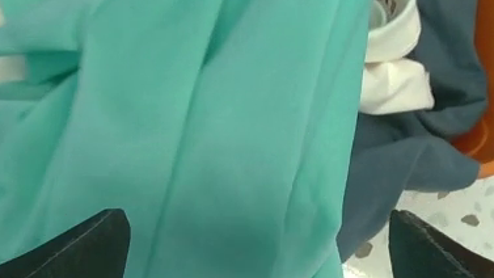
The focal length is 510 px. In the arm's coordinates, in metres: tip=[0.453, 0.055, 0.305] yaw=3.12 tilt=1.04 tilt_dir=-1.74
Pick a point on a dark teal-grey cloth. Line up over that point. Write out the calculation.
Dark teal-grey cloth: pixel (402, 151)
Going straight down, the gripper lands at: (228, 223)
Gap right in the picture ≈ 0.105 m
Gap up in the picture ≈ 0.041 m
Picture right, in the arm's axes = (cos(yaw), sin(yaw)) = (cos(3.12), sin(3.12)) = (-1.000, 0.022)
Picture up, in the arm's axes = (-sin(yaw), cos(yaw)) = (-0.022, -1.000)
Move = gap right · picture right + gap up · picture up = 0.105 · (-1.000, 0.022) + 0.041 · (-0.022, -1.000) = (-0.106, -0.039) m
Goal = tip + move = (0.453, 0.055) + (-0.106, -0.039) = (0.347, 0.016) m
Distance to move = √((-0.106)² + (-0.039)²) = 0.113 m
Lined up to begin with (within 0.02 m)? 0.113 ≥ 0.02, so no
